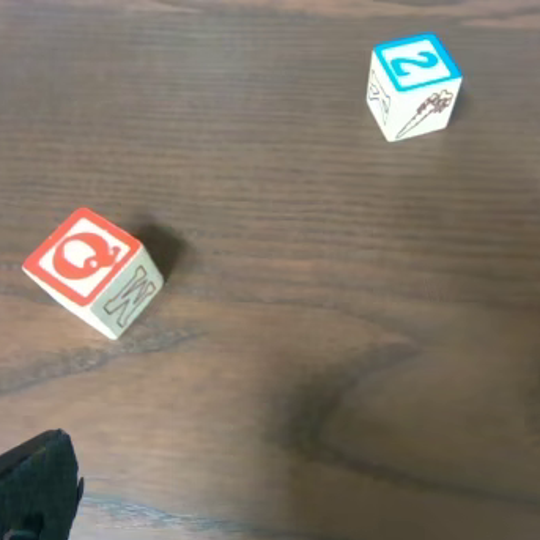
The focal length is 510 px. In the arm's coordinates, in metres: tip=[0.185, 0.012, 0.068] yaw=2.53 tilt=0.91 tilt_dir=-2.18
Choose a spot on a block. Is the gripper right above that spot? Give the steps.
Block: at (414, 77)
Spot straight below the gripper: (318, 503)
Gap right in the image ≈ 0.038 m
Gap up in the image ≈ 0.157 m
Image right, in the arm's axes = (cos(yaw), sin(yaw)) = (cos(2.53), sin(2.53)) = (-0.819, 0.574)
Image up, in the arm's axes = (-sin(yaw), cos(yaw)) = (-0.574, -0.819)
Move = gap right * image right + gap up * image up = 0.038 * (-0.819, 0.574) + 0.157 * (-0.574, -0.819) = (-0.121, -0.107) m
New position = tip + move = (0.185, 0.012) + (-0.121, -0.107) = (0.064, -0.095) m
Length of the move = sqrt((-0.121)^2 + (-0.107)^2) = 0.162 m
Lined up (within 0.02 m)? 0.162 >= 0.02, so no
